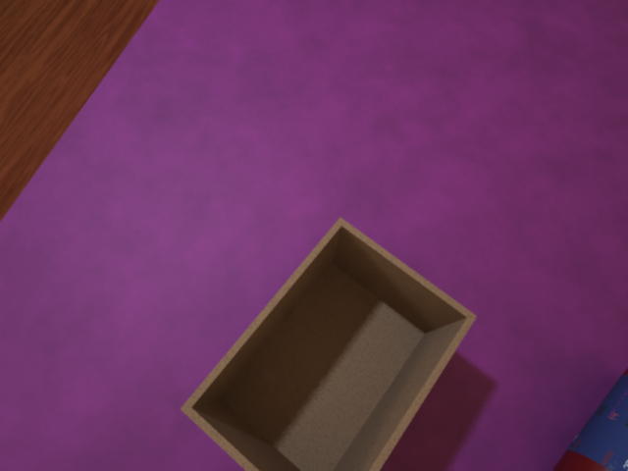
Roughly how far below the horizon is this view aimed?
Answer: 70°
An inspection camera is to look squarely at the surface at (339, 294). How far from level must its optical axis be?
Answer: 90°
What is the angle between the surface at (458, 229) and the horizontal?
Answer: 0°
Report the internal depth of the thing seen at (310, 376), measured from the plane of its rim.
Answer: 9.8 centimeters
